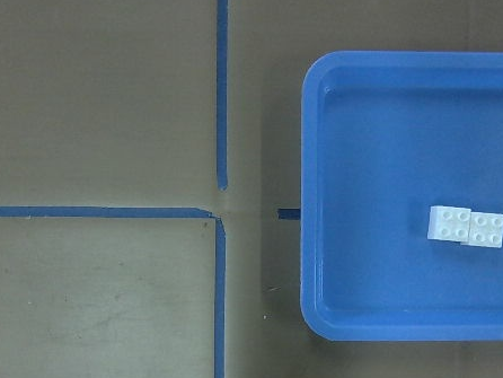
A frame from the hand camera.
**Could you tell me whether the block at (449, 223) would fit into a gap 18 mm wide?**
No.

